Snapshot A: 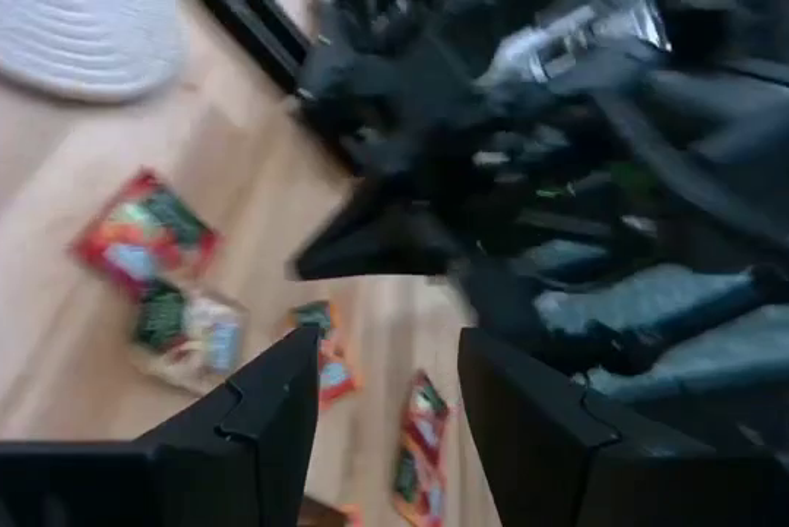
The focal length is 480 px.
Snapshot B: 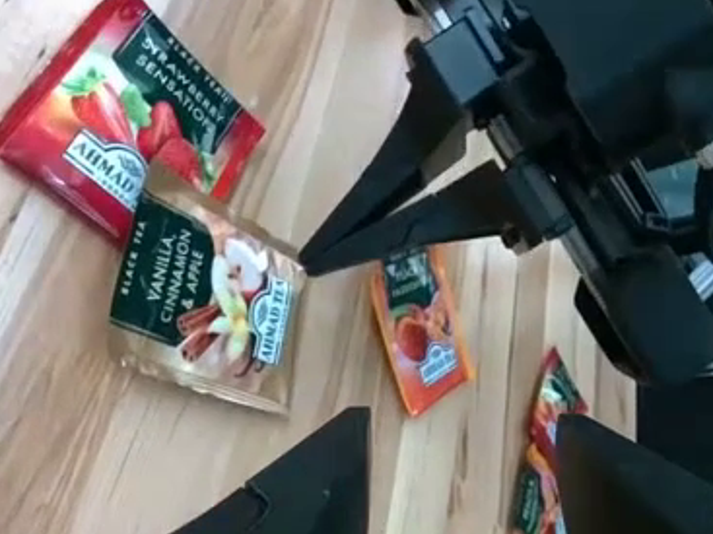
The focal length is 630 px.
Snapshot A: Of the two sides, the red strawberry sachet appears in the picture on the left.
